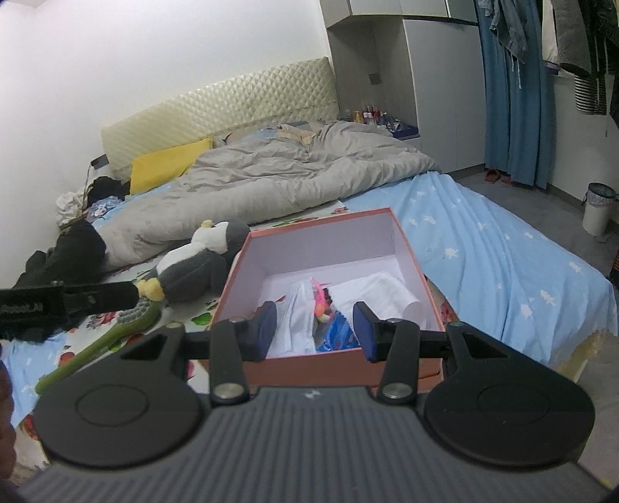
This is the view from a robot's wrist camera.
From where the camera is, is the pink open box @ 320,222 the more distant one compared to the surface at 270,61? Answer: No.
